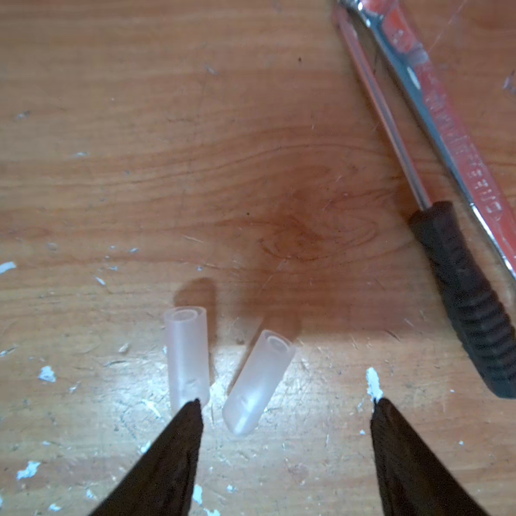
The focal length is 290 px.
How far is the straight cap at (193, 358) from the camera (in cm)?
10.4
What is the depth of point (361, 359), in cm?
12.2
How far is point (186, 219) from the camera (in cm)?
11.0
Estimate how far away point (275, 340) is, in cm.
11.7
